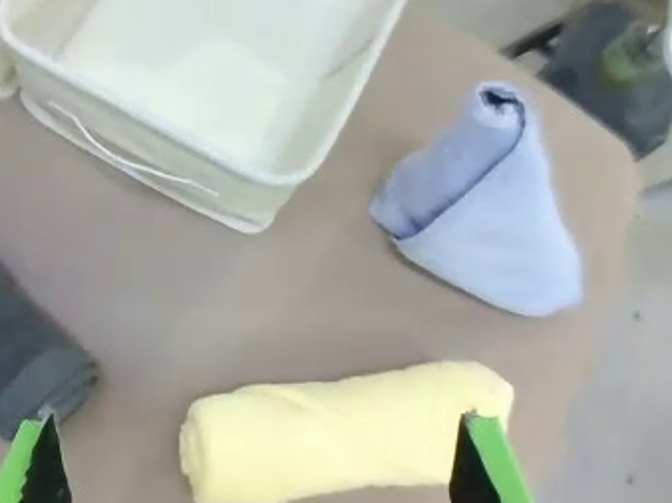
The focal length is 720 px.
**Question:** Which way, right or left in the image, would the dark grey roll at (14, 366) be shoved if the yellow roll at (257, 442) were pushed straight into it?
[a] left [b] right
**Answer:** [a] left

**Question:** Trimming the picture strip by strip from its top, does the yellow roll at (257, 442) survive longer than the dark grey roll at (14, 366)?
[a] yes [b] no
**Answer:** [a] yes

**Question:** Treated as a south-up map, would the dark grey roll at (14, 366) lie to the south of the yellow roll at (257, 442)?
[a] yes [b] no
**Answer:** [a] yes

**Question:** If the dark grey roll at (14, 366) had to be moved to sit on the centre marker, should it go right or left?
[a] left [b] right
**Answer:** [b] right

